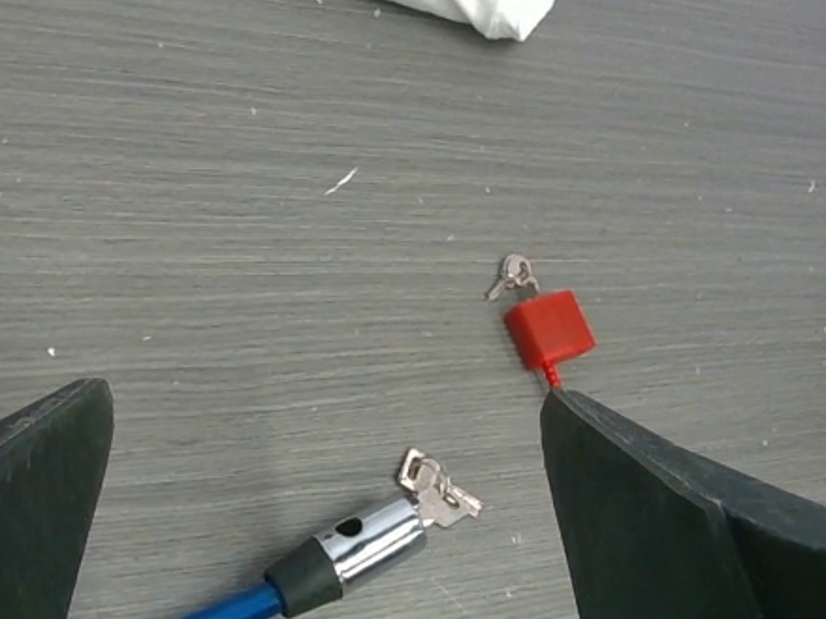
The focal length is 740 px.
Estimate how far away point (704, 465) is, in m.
0.100
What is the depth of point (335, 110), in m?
0.383
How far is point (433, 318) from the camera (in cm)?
35.0
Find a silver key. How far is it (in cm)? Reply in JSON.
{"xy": [441, 501], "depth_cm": 29.9}
